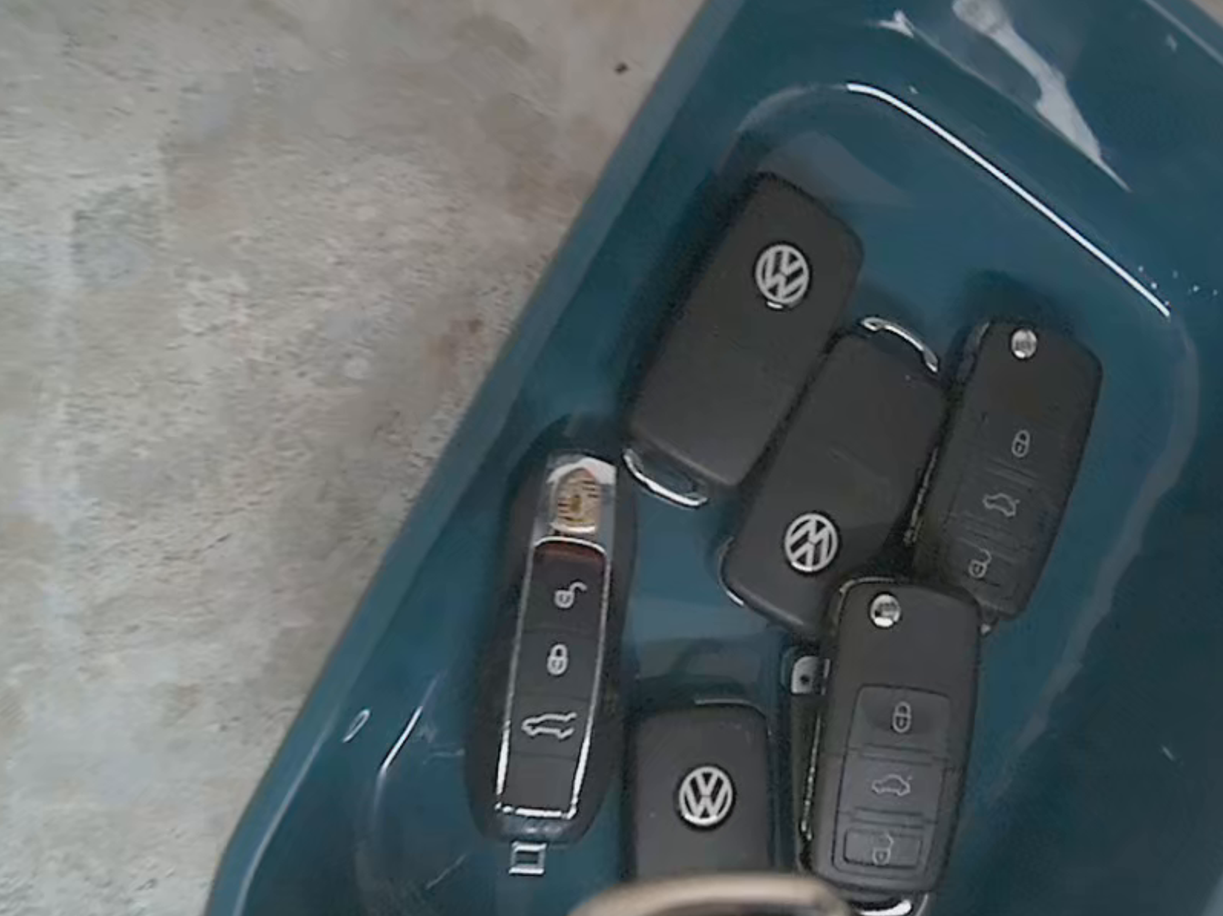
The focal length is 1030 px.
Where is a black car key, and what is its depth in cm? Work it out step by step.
Position in the image: (1036, 376)
Opposite edges: (967, 592), (1048, 328)
Size in pixels = √((1048 − 967)² + (592 − 328)²) = 276 px
Physical size ≈ 5.7 cm
Distance from the camera = focal length × physical size ÷ size in pixels = 1030 × 5.7 ÷ 276 = 21.3 cm
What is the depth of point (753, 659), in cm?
22.9
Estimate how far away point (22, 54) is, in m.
0.202
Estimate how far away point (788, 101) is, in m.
0.227
